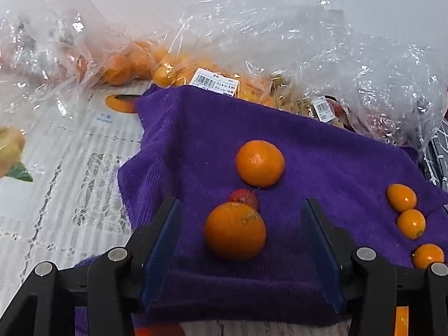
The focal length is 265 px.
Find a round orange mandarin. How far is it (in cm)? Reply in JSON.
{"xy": [235, 231], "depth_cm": 15.6}
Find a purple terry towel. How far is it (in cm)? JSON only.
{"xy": [332, 164], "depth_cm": 30.8}
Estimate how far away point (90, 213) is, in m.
0.160
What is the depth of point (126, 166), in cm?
17.1
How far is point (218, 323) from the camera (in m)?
0.132
